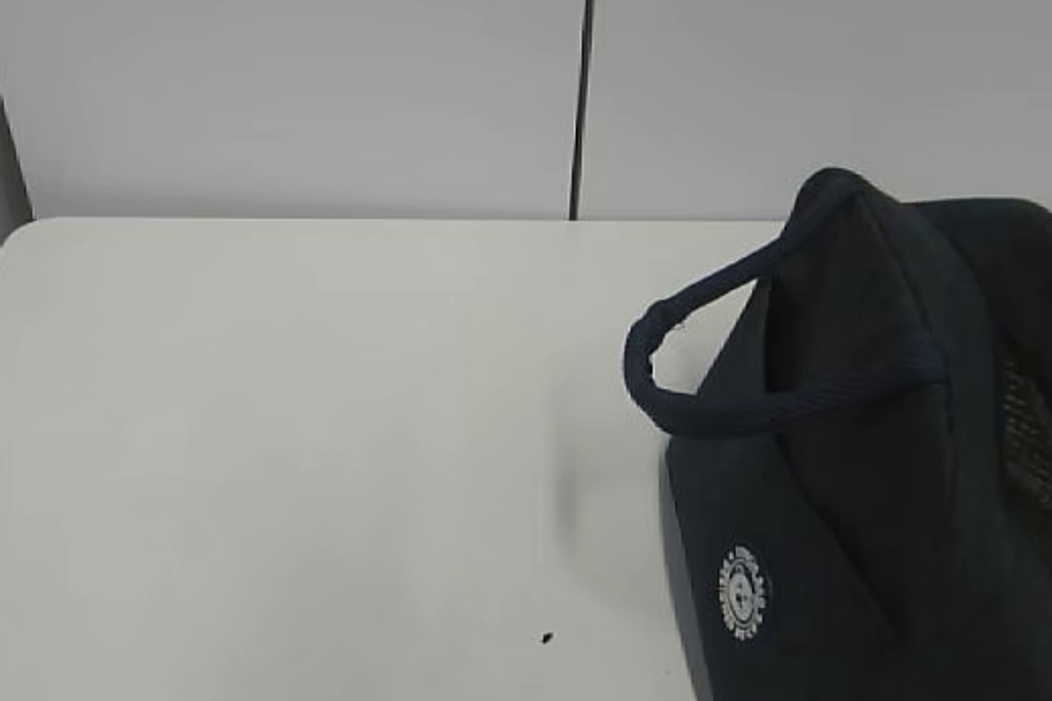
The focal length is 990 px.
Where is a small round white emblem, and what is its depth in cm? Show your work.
Pixel: (738, 592)
Edges: (742, 548), (742, 641)
Span in the image = 641 - 548 = 93 px
Actual span ≈ 3.5 cm
Depth = focal length * actual span / span in the image = 990 * 3.5 / 93 = 37.3 cm
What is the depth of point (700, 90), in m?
0.628
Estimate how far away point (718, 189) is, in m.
0.678
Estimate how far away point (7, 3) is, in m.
0.577
